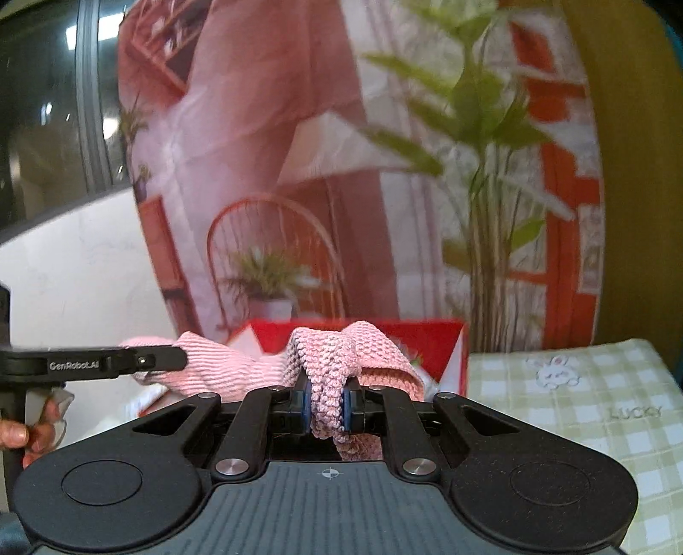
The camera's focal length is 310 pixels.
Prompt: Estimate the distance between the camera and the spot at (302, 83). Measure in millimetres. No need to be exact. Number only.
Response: 540

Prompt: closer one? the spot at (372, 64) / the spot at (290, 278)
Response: spot at (372, 64)

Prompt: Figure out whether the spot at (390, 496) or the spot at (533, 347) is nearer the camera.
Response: spot at (390, 496)

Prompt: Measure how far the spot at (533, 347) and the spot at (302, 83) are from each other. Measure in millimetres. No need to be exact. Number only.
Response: 691

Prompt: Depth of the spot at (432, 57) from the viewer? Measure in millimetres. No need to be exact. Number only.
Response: 406

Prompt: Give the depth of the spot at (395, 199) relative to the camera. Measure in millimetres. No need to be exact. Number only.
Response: 557

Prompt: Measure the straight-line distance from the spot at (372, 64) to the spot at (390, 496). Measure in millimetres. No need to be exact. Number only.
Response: 621

